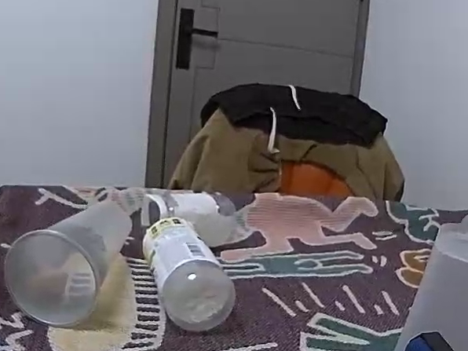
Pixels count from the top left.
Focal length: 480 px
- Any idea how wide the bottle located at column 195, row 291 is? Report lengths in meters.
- 0.058 m
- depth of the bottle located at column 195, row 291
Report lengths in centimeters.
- 40.4 cm
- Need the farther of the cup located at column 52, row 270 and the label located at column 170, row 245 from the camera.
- The label
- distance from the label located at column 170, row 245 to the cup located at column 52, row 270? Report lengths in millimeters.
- 115 mm
